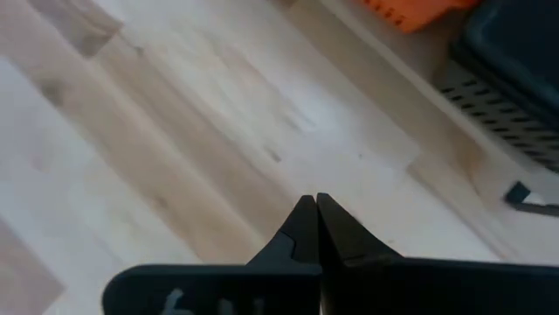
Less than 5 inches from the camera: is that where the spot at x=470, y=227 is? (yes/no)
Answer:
no
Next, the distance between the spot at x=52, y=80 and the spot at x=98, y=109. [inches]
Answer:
1.8 inches
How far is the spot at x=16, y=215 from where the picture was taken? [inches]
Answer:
The camera is 8.6 inches from the spot at x=16, y=215.
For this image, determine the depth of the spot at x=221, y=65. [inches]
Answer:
That's 8.5 inches.
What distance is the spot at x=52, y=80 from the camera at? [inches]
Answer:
Roughly 8.7 inches from the viewpoint.
